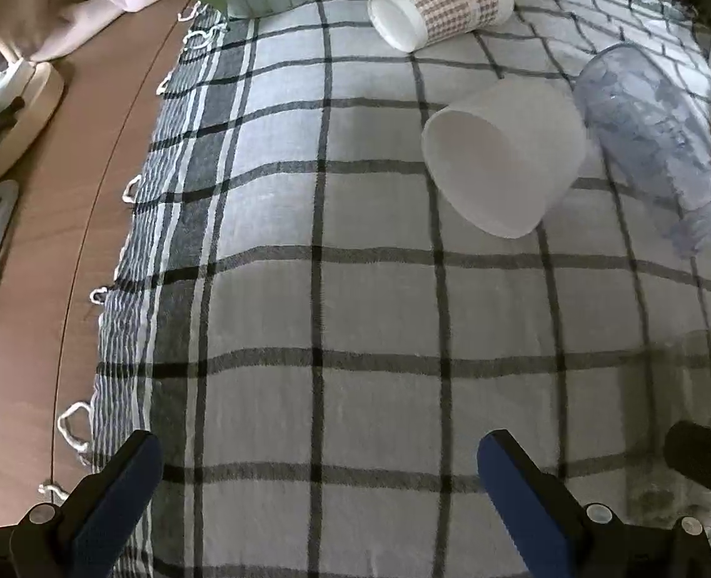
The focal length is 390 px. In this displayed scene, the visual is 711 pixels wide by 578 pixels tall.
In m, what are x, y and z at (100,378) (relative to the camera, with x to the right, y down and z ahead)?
(-0.147, 0.049, 0.183)

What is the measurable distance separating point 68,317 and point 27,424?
0.278 ft

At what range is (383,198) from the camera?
203 millimetres

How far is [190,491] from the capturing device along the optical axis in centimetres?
15.9

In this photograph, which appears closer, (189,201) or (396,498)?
(396,498)

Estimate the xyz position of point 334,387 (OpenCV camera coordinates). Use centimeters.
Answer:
(-0.9, 4.5, 17.2)

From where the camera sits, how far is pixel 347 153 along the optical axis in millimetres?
214

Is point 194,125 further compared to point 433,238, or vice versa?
point 194,125

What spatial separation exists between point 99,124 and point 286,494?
335 mm

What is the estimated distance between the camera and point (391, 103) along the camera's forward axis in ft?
0.744

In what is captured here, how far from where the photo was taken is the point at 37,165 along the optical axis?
0.868 feet

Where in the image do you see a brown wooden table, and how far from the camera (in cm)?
(31, 288), 21.6 cm

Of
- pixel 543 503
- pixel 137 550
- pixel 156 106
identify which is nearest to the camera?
pixel 543 503

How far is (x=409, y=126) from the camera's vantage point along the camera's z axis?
219mm

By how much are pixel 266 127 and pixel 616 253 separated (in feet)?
0.735

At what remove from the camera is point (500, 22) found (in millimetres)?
239

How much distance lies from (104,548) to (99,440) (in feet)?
0.487

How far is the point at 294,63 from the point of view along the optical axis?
0.819 ft
